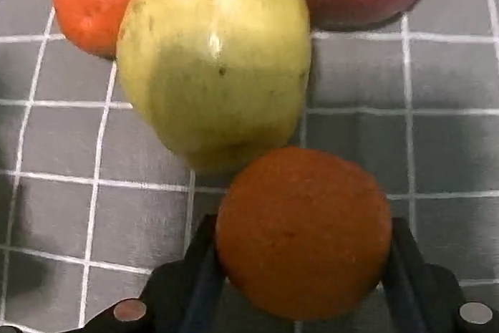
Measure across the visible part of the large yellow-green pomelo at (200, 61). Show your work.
Actual size ≈ 5.9 cm
Opposite edges: (128, 98), (307, 8)
Apparent size = √((307 - 128)² + (98 - 8)²) = 200 px
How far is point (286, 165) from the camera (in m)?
0.102
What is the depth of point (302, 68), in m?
0.128
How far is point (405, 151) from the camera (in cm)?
16.1
